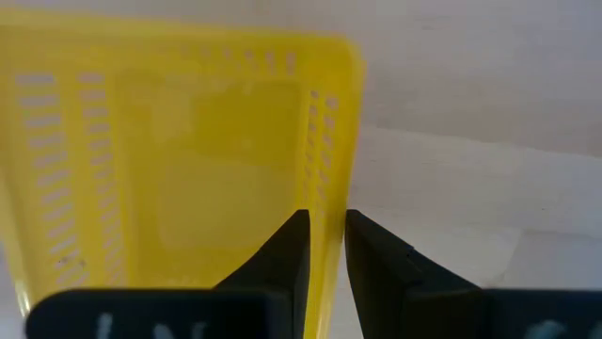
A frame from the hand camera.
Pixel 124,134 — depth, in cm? 15.1 centimeters
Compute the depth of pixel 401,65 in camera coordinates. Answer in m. 0.139 meters
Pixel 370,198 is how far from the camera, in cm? 16.4 centimeters
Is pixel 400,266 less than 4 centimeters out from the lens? No
